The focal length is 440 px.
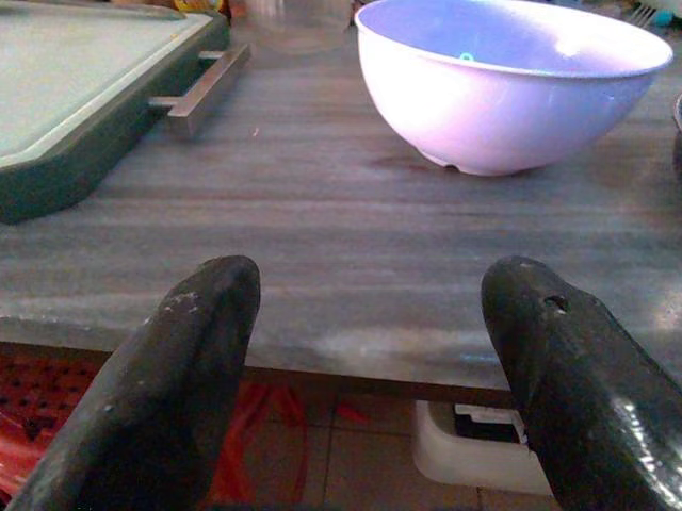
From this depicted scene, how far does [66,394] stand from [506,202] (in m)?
0.39

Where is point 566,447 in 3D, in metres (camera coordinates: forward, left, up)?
(0.065, -0.033, -0.029)

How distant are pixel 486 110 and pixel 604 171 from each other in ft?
0.31

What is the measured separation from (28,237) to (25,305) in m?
0.04

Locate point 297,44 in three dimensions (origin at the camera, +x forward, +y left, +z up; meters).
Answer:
(0.355, 0.040, 0.174)

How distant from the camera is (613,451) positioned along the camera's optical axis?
5.6 centimetres

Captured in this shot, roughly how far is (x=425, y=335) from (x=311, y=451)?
751mm

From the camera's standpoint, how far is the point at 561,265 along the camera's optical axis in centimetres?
16.7

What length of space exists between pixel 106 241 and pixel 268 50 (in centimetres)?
24.5

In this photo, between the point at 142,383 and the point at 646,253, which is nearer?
the point at 142,383

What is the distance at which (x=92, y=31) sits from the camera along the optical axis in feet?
1.01

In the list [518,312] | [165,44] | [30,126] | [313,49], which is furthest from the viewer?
[313,49]

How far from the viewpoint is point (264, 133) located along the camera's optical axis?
23.7 centimetres

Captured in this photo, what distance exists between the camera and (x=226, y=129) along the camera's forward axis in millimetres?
238

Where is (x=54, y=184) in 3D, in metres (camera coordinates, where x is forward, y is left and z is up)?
(0.174, 0.118, 0.029)

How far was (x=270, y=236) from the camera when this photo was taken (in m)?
0.17

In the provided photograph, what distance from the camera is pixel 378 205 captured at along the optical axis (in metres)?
0.19

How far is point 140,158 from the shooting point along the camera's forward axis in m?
0.21

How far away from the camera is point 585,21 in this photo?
0.752 ft

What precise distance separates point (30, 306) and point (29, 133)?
9.0cm

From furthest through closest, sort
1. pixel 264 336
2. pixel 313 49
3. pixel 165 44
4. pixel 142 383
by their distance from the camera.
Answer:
pixel 313 49 → pixel 165 44 → pixel 264 336 → pixel 142 383

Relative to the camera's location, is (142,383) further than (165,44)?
No

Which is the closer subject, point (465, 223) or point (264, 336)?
point (264, 336)
